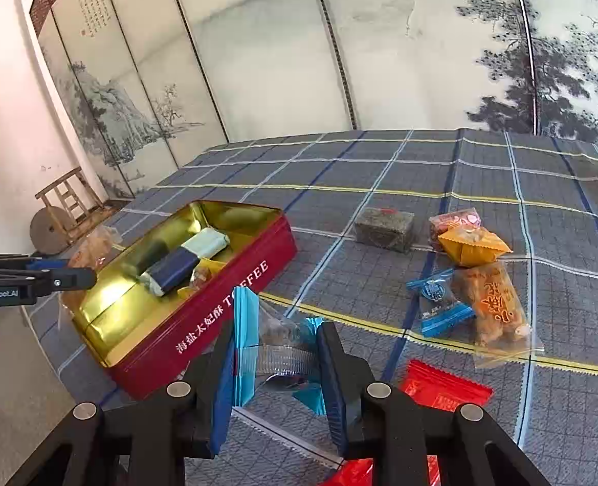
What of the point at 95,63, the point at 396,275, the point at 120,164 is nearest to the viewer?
the point at 396,275

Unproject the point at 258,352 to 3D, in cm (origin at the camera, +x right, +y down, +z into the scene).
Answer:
(-1.4, 3.9, 10.6)

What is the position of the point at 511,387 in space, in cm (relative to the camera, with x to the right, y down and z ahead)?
(14.6, 9.5, 16.0)

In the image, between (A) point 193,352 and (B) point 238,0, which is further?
(B) point 238,0

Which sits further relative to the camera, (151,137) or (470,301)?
(151,137)

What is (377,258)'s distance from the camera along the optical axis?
0.309m

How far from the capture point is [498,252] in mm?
228

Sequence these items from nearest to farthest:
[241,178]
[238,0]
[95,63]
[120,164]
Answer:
[241,178], [238,0], [95,63], [120,164]

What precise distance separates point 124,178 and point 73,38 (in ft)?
3.129

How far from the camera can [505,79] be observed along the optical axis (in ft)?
1.760

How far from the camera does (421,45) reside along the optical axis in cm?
59.8

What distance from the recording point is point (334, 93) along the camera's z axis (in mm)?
797

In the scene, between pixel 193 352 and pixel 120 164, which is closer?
pixel 193 352

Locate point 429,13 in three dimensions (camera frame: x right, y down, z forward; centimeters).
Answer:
(31.1, -52.3, 53.4)

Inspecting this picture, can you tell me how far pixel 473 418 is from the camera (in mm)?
63

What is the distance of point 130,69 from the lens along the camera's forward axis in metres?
1.166

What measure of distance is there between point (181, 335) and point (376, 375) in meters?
0.157

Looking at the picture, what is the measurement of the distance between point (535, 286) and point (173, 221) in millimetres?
429

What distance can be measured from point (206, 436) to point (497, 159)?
0.526 m

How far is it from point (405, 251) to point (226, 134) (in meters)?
0.959

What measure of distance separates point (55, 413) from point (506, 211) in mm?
1720

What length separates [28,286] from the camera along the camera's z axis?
153 mm

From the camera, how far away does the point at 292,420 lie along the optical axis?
0.189 meters
